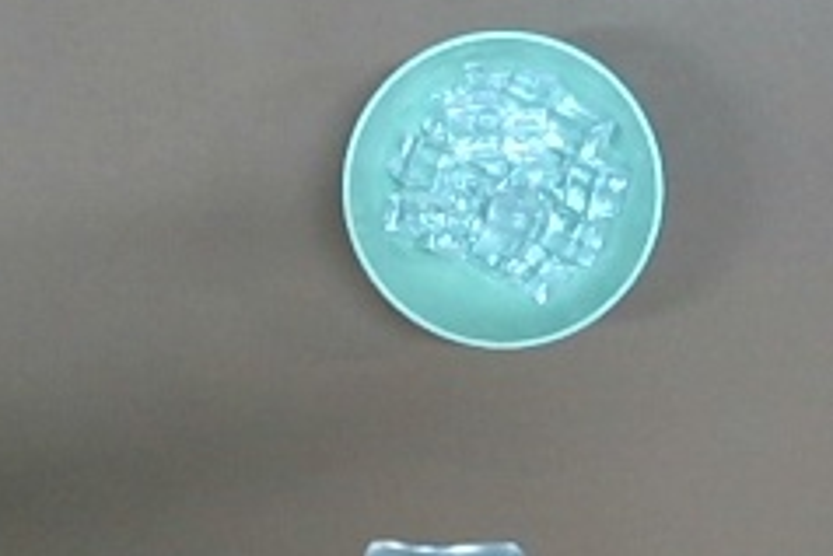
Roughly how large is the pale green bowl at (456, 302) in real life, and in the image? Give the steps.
Actual size ~ 13.6 cm
Edges: (344, 190), (663, 190)
Apparent size = 663 - 344 = 319 px
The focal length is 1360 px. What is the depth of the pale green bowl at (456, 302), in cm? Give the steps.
Distance from the camera = focal length * actual size / apparent size = 1360 * 13.6 / 319 = 58.0 cm
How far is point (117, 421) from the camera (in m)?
0.635
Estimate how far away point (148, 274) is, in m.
0.626
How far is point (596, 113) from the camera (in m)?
0.589
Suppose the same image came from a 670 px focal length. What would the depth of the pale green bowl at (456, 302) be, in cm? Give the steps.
Distance from the camera = focal length * actual size / apparent size = 670 * 13.6 / 319 = 28.6 cm
